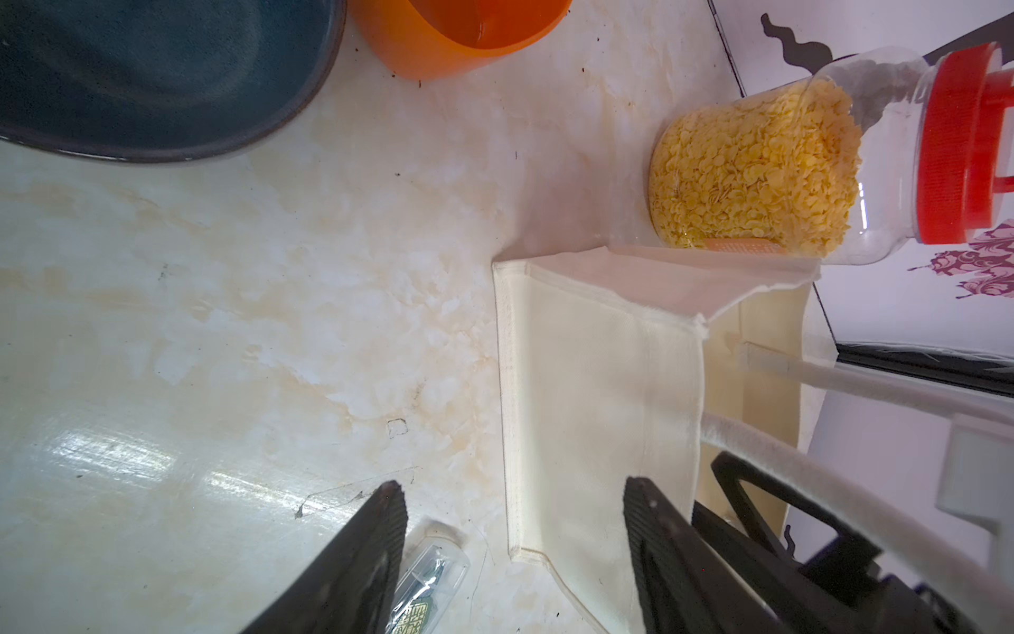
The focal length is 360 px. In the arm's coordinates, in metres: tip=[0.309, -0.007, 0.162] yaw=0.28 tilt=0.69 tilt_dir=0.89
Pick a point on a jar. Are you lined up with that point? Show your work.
Jar: at (850, 161)
Spot straight below the gripper: (373, 373)
Error right in the image ~ 0.272 m
Error up in the image ~ 0.125 m
Image right, in the arm's axes = (cos(yaw), sin(yaw)) = (cos(0.28), sin(0.28)) = (0.961, 0.276)
Image up, in the arm's axes = (-sin(yaw), cos(yaw)) = (-0.276, 0.961)
Move = error right * image right + error up * image up = 0.272 * (0.961, 0.276) + 0.125 * (-0.276, 0.961) = (0.227, 0.195) m
Goal = tip + move = (0.309, -0.007) + (0.227, 0.195) = (0.536, 0.188) m
Distance to move = sqrt(0.227**2 + 0.195**2) = 0.299 m
Lined up (within 0.02 m)? 0.299 >= 0.02, so no
